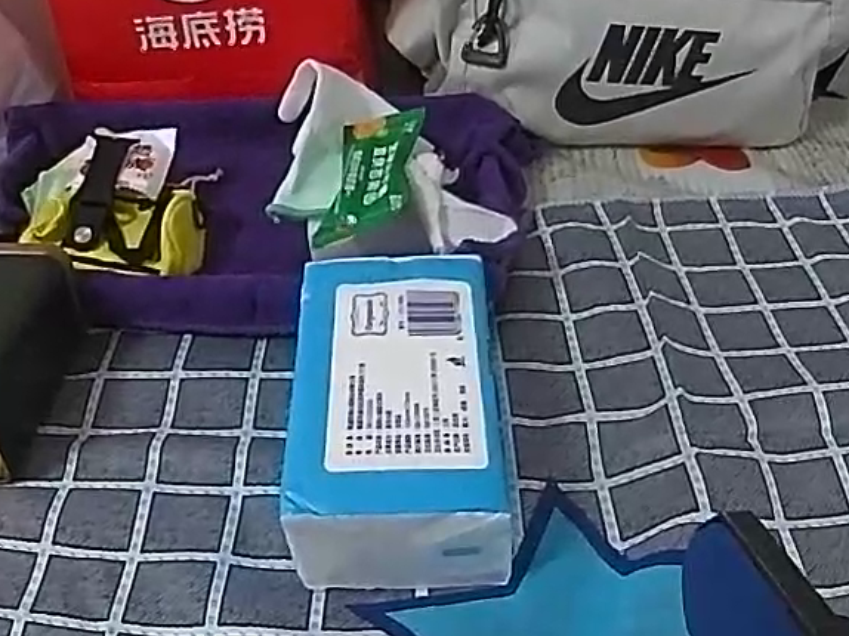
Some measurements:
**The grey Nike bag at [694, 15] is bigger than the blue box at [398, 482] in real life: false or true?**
true

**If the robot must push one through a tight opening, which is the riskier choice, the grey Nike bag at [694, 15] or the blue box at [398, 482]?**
the grey Nike bag

